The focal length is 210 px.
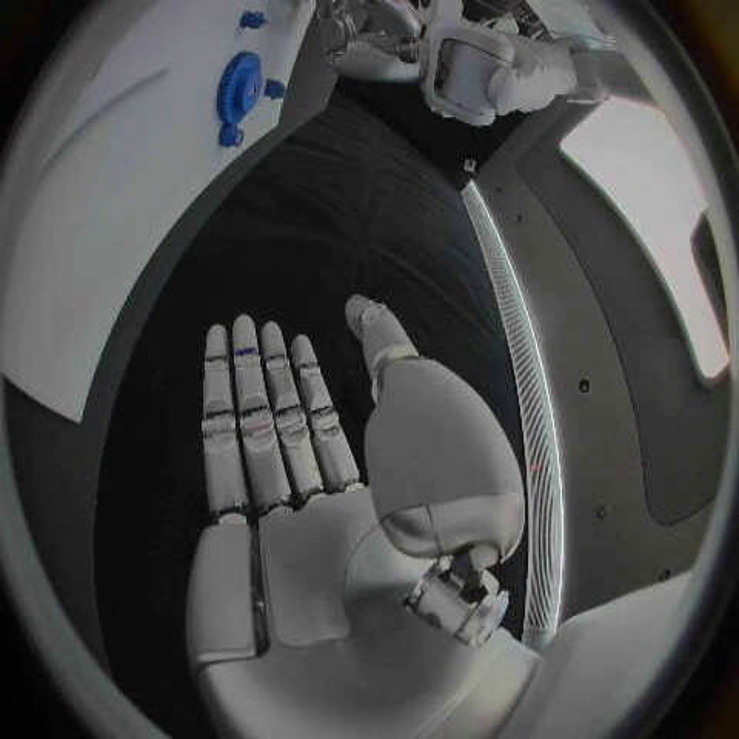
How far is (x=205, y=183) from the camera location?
15.0 centimetres

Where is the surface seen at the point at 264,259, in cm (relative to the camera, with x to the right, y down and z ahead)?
(-37.4, -33.0, 69.3)

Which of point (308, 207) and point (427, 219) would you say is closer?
point (308, 207)

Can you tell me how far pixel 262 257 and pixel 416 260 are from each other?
0.869 metres

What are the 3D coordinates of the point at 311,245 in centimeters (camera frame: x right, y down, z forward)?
(-22.1, -42.3, 82.0)

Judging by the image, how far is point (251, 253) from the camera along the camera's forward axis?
26.53 inches

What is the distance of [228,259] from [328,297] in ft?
1.309

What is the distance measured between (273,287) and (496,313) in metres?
1.753

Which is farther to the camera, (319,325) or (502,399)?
(502,399)

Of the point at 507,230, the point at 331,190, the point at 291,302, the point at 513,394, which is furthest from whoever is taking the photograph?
the point at 507,230

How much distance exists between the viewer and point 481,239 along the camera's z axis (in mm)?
2002

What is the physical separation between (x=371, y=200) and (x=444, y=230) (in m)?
0.752

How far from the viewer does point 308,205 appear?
2.888 feet

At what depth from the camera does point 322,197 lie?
94.0 cm

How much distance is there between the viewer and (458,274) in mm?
1406

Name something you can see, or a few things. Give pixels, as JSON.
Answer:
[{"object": "blue round disc", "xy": [239, 80]}]

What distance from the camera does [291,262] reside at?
2.459ft

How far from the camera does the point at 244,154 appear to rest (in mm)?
198
